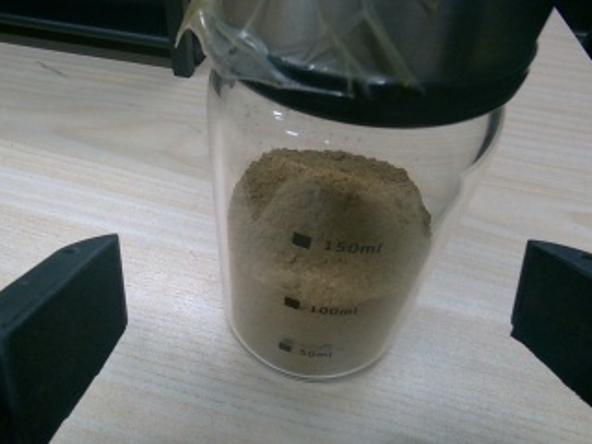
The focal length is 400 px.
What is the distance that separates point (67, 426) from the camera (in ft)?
0.38

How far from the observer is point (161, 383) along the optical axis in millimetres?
129

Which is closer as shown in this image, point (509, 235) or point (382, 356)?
point (382, 356)

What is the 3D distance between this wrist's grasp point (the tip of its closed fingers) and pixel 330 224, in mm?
31

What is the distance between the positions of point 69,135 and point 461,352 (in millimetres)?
217

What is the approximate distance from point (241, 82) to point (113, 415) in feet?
0.35

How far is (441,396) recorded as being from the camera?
13.5 cm

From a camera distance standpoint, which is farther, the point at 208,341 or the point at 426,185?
the point at 208,341

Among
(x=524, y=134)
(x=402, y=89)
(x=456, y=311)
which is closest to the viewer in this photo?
(x=402, y=89)

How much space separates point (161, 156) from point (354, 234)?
15.5 centimetres

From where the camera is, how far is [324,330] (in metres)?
0.11

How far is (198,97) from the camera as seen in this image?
0.25 metres

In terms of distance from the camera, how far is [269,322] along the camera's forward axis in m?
0.11

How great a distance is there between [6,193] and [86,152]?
42 millimetres

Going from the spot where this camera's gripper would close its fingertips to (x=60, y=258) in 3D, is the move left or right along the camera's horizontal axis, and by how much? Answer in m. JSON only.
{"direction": "left", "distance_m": 0.048}

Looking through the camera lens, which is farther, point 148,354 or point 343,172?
point 148,354

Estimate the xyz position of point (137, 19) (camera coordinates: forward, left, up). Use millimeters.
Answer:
(269, 108, 139)

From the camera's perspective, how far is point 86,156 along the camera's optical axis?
0.20 metres

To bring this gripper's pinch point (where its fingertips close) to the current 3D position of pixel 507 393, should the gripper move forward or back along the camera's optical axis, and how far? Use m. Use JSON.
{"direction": "forward", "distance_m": 0.026}

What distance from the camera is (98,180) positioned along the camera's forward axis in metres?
0.19

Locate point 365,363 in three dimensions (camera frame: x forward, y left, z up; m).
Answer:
(0.133, -0.023, -0.046)

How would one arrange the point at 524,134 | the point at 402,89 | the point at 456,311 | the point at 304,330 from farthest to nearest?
1. the point at 524,134
2. the point at 456,311
3. the point at 304,330
4. the point at 402,89

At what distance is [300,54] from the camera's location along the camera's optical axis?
61 millimetres

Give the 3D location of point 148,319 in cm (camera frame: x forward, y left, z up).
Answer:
(14.4, 5.4, -3.5)

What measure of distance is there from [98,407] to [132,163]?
0.12m

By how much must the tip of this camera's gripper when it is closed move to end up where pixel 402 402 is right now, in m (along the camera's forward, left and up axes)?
(0.020, -0.030, -0.053)

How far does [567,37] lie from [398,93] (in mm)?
416
